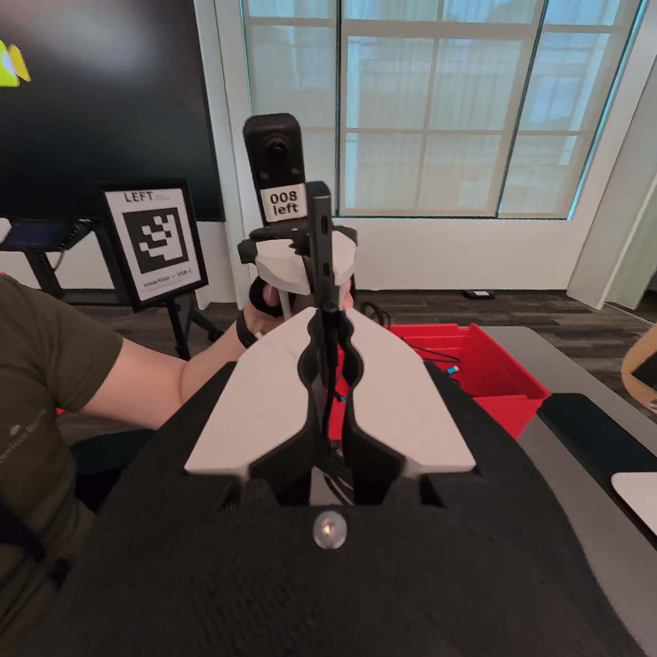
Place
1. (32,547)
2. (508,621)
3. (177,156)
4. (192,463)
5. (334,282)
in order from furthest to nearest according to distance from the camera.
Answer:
(177,156), (32,547), (334,282), (192,463), (508,621)

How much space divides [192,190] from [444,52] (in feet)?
7.87

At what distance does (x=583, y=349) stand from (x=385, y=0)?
9.673 ft

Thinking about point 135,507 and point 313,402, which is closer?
point 135,507

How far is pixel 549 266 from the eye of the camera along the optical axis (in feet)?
9.63

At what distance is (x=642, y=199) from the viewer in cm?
230.9

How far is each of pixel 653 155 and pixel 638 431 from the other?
312.5 centimetres

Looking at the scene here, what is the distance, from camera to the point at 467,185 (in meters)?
2.68

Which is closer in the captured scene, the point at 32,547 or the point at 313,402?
the point at 313,402

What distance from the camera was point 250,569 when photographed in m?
0.05

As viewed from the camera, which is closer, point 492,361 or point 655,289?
point 492,361

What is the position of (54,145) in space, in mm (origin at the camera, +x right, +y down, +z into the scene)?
(-1119, -747, 1212)

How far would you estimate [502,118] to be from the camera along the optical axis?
245.1 centimetres

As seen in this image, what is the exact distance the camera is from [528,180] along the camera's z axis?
2.66 m

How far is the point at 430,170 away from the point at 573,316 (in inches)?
73.16

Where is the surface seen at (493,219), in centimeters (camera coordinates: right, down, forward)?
(158.9, -104.1, 274.6)

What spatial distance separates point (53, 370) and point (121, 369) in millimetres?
65

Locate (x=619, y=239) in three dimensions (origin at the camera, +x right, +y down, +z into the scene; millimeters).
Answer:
(2559, -776, 2489)

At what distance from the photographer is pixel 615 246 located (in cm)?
253.2

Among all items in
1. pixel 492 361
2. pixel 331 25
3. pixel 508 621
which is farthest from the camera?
pixel 331 25

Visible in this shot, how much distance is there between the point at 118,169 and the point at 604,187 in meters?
3.75

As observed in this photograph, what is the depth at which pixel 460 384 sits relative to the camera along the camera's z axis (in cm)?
57.0

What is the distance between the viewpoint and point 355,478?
13.10 inches
